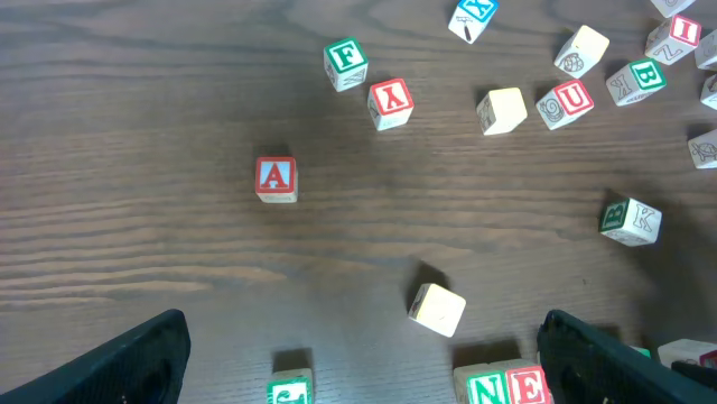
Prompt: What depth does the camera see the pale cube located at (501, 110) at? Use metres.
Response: 0.316 m.

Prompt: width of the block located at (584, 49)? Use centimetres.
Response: 3.4 cm.

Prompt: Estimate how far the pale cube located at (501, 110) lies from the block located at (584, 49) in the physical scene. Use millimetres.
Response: 112 mm.

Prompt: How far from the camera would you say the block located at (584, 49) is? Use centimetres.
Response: 34.1 cm.

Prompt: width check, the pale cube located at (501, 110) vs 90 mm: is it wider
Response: No.

